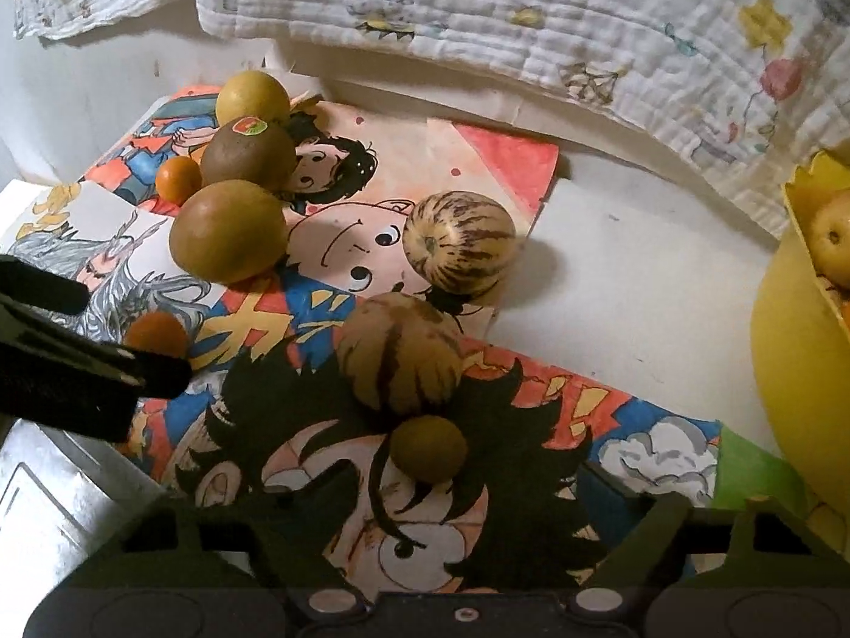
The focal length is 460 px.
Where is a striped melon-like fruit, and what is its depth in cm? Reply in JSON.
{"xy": [459, 236], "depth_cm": 19.3}
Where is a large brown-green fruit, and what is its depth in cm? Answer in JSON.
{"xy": [230, 233], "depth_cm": 18.9}
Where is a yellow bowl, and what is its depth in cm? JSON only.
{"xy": [838, 428], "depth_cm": 13.8}
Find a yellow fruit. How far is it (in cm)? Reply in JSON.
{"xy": [250, 93], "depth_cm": 25.2}
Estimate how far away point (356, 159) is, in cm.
28.7
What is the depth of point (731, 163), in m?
0.21
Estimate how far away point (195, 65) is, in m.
0.31
